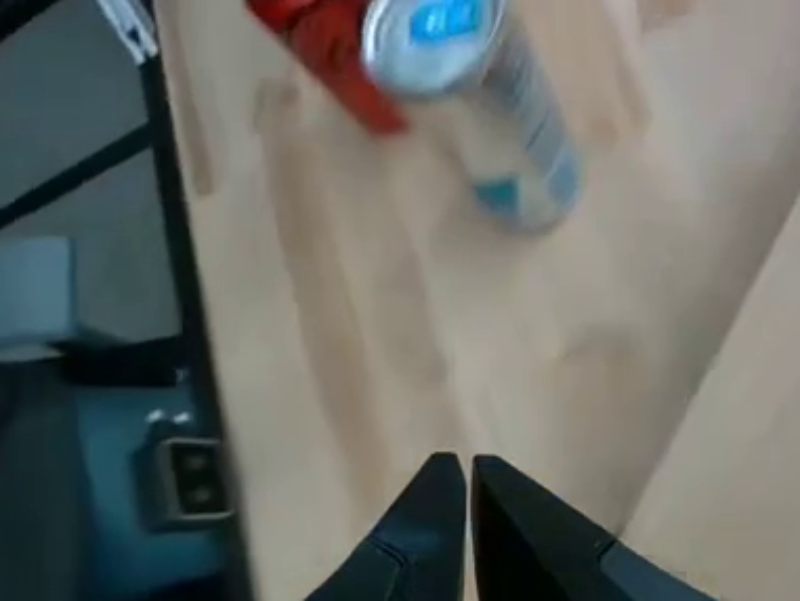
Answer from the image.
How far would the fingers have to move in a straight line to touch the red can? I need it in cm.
26.8
